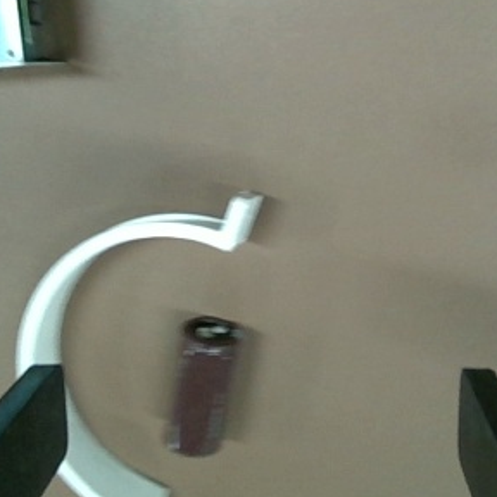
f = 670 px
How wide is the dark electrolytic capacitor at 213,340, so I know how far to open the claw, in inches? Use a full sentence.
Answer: The dark electrolytic capacitor at 213,340 has a width of 0.9 inches.
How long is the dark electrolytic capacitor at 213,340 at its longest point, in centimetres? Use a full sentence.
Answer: The longest measurement of the dark electrolytic capacitor at 213,340 is around 6.5 centimetres.
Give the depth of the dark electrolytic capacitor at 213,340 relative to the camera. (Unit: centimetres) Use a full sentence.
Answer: Seen from the camera, the dark electrolytic capacitor at 213,340 lies at a depth of 31.8 centimetres.
